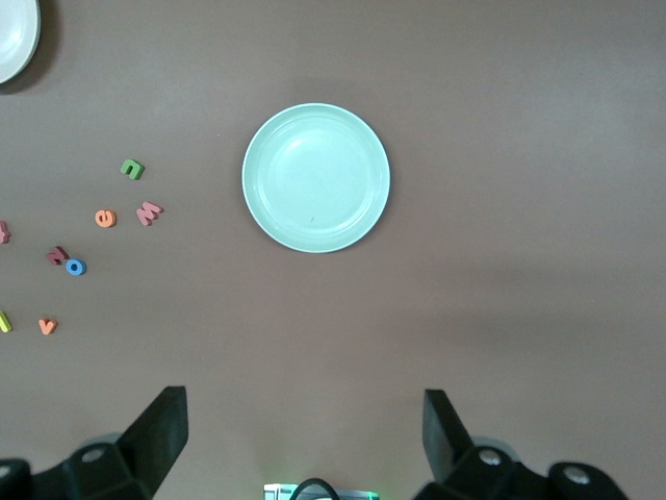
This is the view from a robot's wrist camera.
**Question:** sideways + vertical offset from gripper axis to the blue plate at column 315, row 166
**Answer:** left 1.3 centimetres / up 13.1 centimetres

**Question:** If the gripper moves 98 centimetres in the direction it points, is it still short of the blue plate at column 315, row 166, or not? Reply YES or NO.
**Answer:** NO

